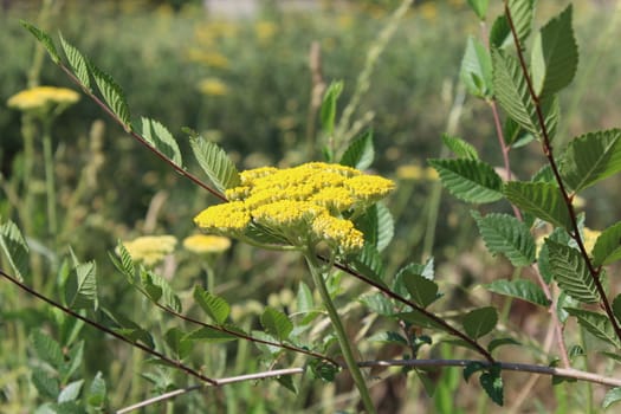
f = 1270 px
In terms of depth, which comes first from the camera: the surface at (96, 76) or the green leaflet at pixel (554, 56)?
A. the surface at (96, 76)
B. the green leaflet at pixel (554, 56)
B
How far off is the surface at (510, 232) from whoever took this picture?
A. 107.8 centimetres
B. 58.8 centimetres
B
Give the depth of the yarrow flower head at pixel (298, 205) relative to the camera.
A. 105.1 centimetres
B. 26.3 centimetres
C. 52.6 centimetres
C
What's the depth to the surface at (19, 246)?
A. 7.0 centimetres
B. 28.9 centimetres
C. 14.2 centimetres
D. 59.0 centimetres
D
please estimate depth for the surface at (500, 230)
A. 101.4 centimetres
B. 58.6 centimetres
B
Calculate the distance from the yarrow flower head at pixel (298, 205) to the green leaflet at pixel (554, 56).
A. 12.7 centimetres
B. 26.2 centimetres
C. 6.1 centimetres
A
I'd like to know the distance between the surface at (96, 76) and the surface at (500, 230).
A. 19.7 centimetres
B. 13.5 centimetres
A
